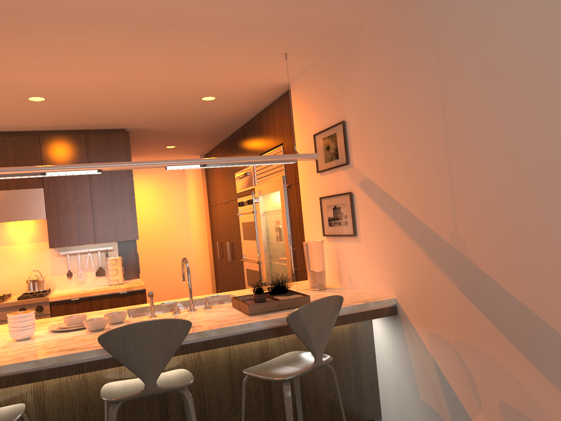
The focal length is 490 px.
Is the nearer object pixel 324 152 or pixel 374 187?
pixel 374 187

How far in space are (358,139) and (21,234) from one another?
389 centimetres

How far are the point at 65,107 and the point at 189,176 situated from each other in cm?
457

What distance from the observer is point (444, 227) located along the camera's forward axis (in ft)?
7.98

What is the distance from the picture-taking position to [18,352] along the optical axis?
2398mm

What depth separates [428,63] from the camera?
2.44 metres

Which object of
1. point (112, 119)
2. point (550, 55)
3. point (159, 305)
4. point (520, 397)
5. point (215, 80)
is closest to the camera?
point (550, 55)

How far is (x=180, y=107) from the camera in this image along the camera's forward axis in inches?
181

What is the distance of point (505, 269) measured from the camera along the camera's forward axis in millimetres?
2086

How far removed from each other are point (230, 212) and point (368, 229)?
359 centimetres

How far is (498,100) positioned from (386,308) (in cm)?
136

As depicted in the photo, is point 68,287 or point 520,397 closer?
point 520,397

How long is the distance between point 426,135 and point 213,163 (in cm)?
133

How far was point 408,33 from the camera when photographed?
101 inches

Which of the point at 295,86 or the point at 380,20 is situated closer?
the point at 380,20

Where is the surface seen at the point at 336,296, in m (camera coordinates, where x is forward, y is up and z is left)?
(2.45, -0.43, -0.28)

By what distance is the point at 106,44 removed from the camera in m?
2.91

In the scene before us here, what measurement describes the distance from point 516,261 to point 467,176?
451 mm

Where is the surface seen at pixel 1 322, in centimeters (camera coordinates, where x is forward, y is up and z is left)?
(448, -103, 257)

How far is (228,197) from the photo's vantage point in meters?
6.56

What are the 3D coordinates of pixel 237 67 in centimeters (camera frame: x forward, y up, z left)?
(359, 105, 32)

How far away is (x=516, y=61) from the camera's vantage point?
1.95 m

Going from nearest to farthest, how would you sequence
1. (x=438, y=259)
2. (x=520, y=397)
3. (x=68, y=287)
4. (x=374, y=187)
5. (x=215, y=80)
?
(x=520, y=397) → (x=438, y=259) → (x=374, y=187) → (x=215, y=80) → (x=68, y=287)
